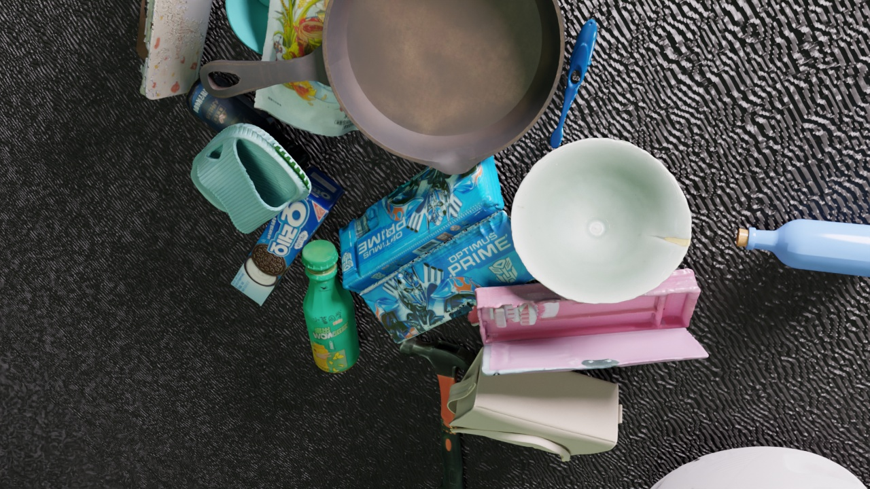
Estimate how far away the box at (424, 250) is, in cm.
72.2
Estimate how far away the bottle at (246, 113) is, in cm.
76.7
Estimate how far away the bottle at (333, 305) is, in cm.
84.8
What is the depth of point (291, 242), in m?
0.811
